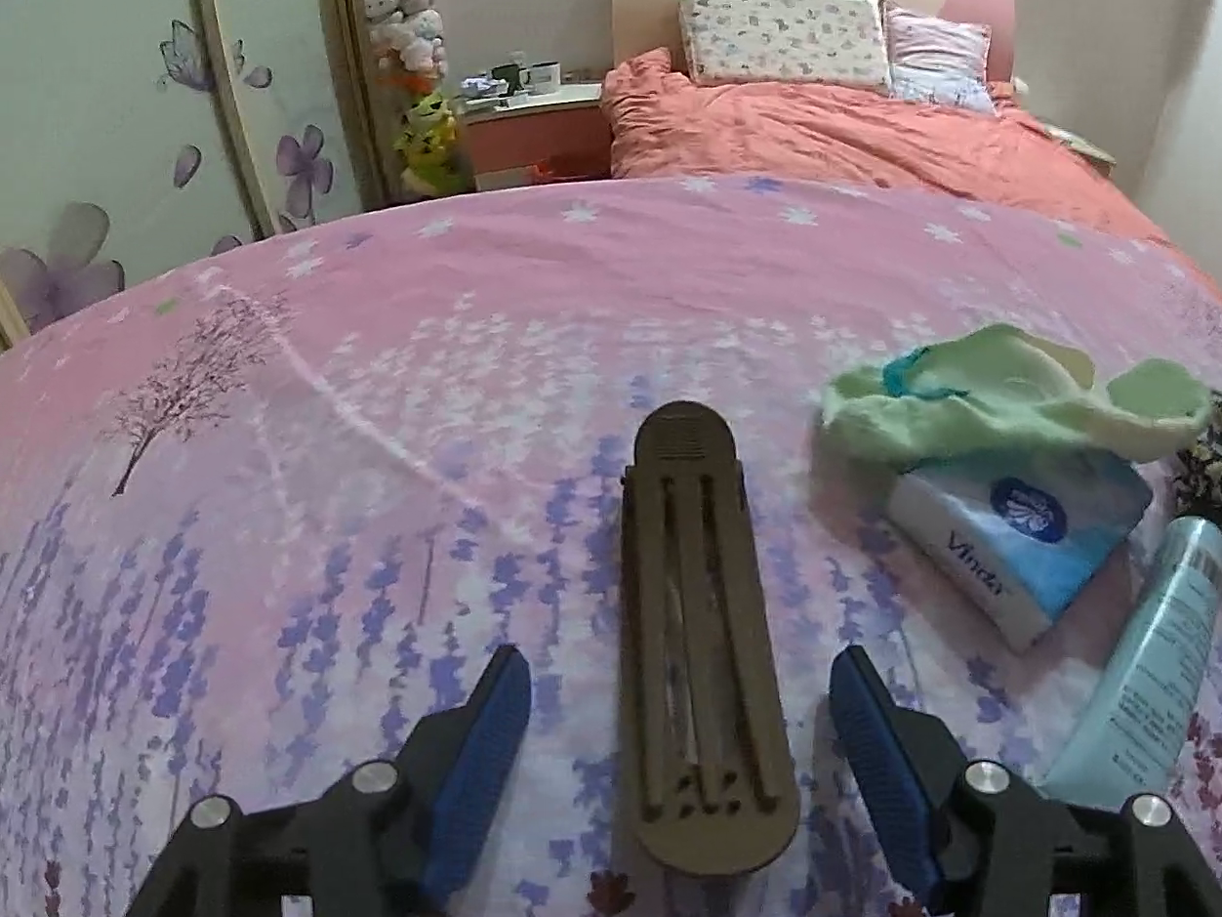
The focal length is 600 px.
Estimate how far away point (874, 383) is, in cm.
16.8
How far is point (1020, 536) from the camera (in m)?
0.12
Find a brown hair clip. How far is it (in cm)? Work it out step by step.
Pixel: (701, 644)
Endpoints: (619, 652), (768, 629)
Apparent size = √((768 − 619)² + (652 − 629)²) = 151 px
Actual size ≈ 3.0 cm
Depth = focal length × actual size ÷ apparent size = 600 × 3.0 ÷ 151 = 11.9 cm
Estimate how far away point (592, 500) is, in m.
0.15
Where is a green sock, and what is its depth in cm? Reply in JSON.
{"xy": [989, 399], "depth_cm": 13.6}
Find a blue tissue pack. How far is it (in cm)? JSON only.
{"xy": [1018, 536], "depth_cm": 12.4}
